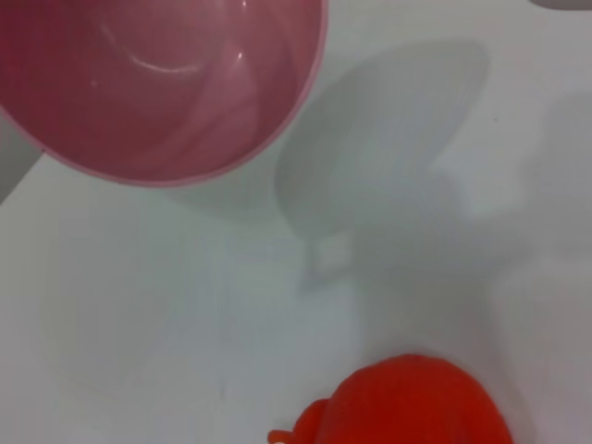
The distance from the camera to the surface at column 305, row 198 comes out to 356 mm.
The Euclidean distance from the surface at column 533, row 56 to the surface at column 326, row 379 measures 221 mm.
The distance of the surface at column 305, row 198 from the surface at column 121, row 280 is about 146 mm.
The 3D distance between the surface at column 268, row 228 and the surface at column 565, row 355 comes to 186 mm.
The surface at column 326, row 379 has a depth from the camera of 278 mm.
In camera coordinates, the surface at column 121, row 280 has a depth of 394 mm.
